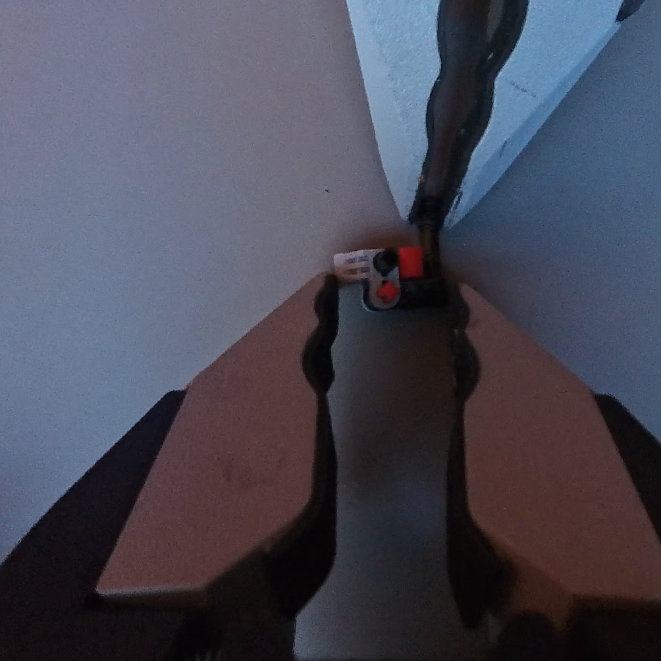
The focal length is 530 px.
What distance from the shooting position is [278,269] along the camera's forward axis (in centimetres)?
15.8

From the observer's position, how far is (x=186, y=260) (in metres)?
0.161

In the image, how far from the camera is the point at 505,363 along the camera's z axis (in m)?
0.098

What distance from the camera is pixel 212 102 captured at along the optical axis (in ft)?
0.555

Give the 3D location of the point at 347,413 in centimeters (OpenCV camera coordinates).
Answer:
(0.6, 2.4, 14.9)

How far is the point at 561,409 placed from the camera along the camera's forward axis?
0.283ft

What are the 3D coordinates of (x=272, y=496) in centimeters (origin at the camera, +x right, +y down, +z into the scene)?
(-0.8, 2.4, 7.6)

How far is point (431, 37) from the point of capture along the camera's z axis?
11.8 cm

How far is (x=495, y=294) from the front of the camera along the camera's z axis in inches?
5.96

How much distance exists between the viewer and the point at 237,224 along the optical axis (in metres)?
0.162

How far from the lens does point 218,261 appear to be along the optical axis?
0.160m

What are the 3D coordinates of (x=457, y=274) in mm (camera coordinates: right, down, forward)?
(38, -16, 153)

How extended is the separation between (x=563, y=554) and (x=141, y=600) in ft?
0.170
